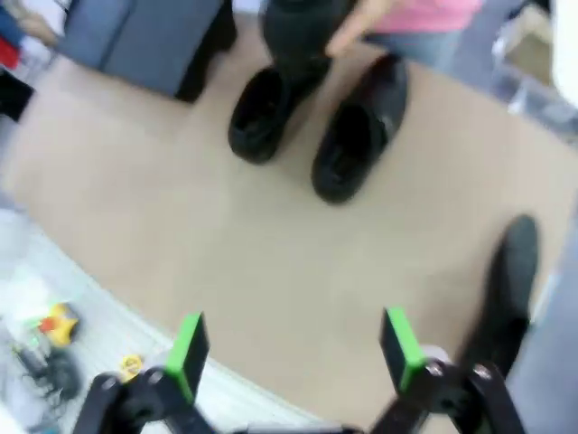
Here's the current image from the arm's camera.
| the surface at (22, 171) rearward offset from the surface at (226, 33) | 11.2 cm |
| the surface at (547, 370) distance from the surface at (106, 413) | 177.8 cm |
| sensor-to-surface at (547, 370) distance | 110.4 cm |
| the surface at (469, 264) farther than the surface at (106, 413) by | 36.1 cm |
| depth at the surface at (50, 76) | 64.4 cm |
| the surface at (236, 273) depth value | 49.4 cm |
